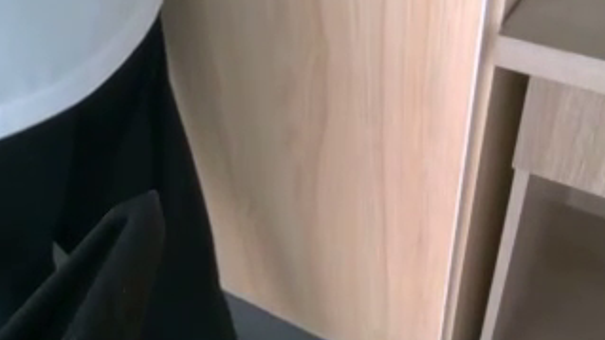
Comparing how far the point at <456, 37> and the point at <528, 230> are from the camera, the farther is the point at <528, 230>.
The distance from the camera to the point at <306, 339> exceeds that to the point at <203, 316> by 34 cm.
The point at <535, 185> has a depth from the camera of 63 cm.
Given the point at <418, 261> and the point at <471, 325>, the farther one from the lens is the point at <471, 325>.
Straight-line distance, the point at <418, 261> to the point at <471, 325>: 21 cm.
